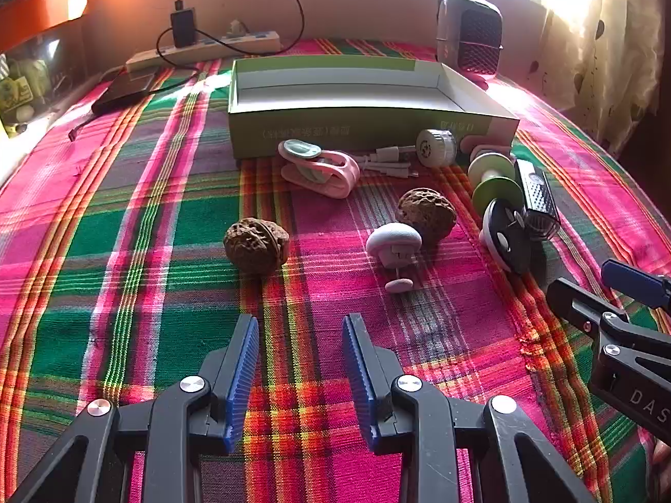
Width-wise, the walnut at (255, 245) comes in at 3 cm.
